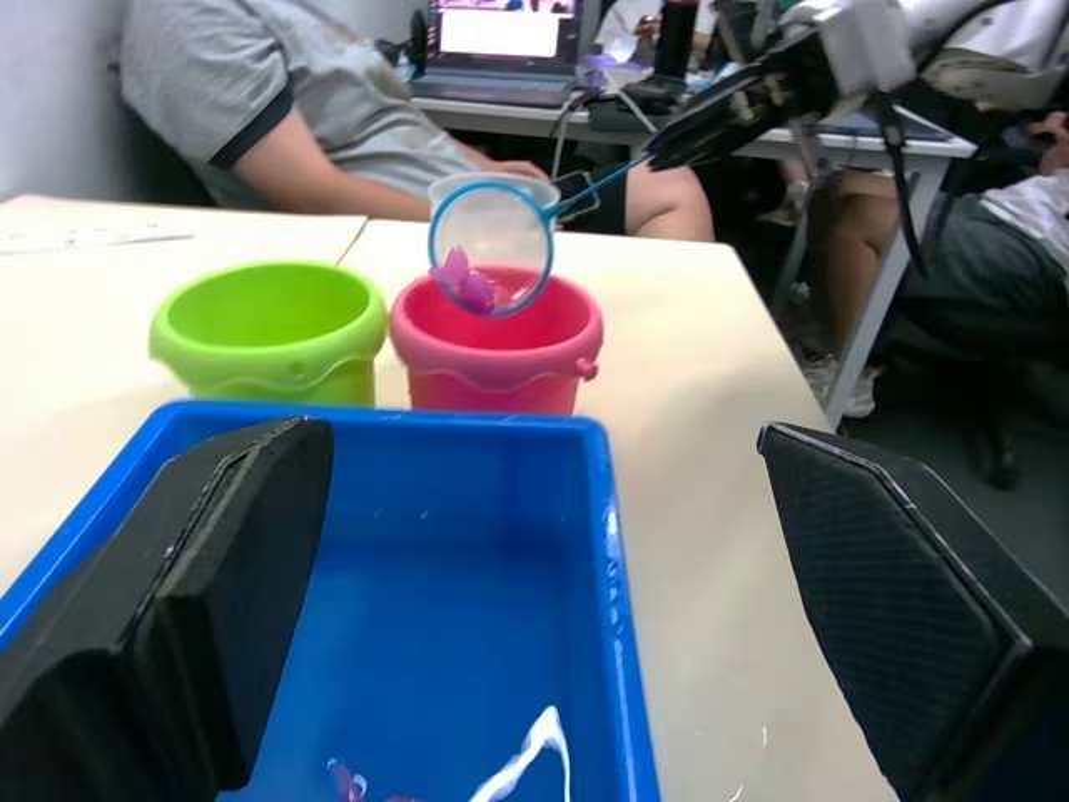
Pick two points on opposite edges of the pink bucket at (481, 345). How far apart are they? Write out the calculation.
Real span ≈ 10.3 cm
Opposite edges: (395, 345), (600, 345)
Span in the image = 600 - 395 = 205 px
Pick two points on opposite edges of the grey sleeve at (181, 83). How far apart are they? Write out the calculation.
Real span ≈ 20.2 cm
Opposite edges: (122, 83), (288, 83)
Span in the image = 288 - 122 = 166 px
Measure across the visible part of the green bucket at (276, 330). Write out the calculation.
Real span ≈ 11.0 cm
Opposite edges: (153, 324), (383, 337)
Span in the image = √((383 - 153)² + (337 - 324)²) = 230 px
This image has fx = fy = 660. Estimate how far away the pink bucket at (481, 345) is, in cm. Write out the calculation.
Depth = focal length · real span / span in the image = 660 · 10.3 / 205 = 33.2 cm
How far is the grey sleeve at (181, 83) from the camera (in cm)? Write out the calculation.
Depth = focal length · real span / span in the image = 660 · 20.2 / 166 = 80.3 cm
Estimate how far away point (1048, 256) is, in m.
1.035
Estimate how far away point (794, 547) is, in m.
0.093
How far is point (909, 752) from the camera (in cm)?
6.6
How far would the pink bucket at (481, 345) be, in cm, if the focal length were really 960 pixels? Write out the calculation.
Depth = focal length · real span / span in the image = 960 · 10.3 / 205 = 48.2 cm
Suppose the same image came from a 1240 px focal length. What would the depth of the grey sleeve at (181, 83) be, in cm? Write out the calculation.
Depth = focal length · real span / span in the image = 1240 · 20.2 / 166 = 150.9 cm
